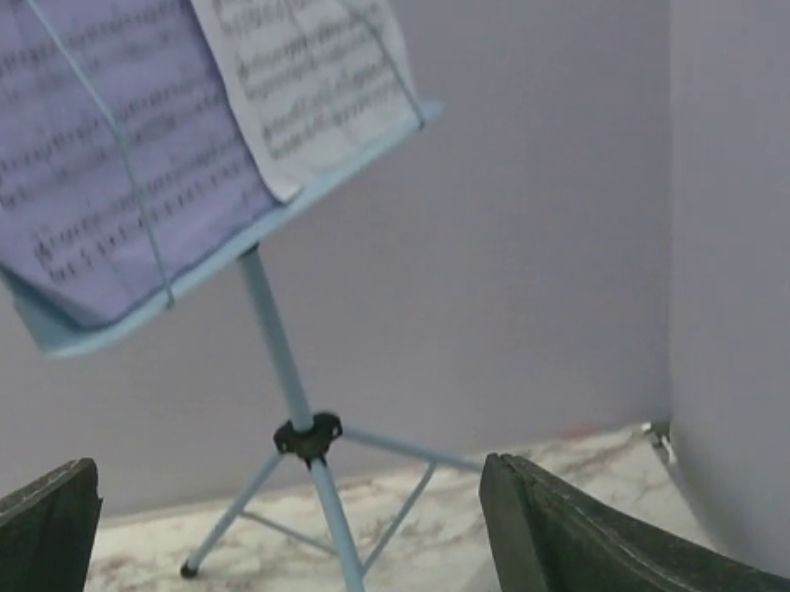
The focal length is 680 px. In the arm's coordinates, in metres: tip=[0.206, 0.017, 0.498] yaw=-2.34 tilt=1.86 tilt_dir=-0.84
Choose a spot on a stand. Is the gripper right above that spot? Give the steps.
Stand: pixel (315, 467)
Going straight down, the gripper lands: below the picture
Gap right in the picture ~ -0.069 m
Gap up in the picture ~ 0.347 m
Picture right, in the arm's axes = (cos(yaw), sin(yaw)) = (cos(-2.34), sin(-2.34)) = (-0.696, -0.718)
Picture up, in the arm's axes = (-sin(yaw), cos(yaw)) = (0.718, -0.696)
Move = gap right * picture right + gap up * picture up = -0.069 * (-0.696, -0.718) + 0.347 * (0.718, -0.696) = (0.297, -0.192) m
Target = tip + move = (0.206, 0.017) + (0.297, -0.192) = (0.503, -0.175) m
Length of the move = sqrt(0.297**2 + (-0.192)**2) = 0.354 m
Lined up (within 0.02 m)? 0.354 >= 0.02, so no
